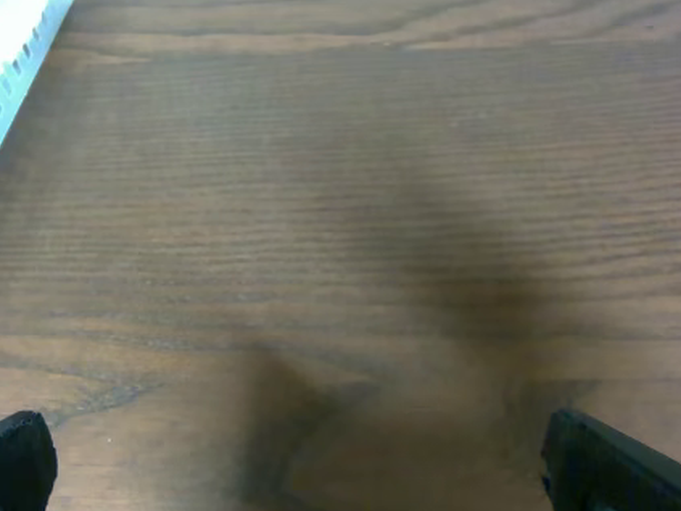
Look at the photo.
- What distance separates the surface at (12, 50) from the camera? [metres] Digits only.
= 0.247
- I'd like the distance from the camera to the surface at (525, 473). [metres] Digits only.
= 0.177
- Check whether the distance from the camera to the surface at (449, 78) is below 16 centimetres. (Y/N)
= N.
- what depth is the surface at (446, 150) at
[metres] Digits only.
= 0.247
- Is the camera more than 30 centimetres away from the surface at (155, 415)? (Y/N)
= N.
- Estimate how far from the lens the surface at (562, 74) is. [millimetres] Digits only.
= 274
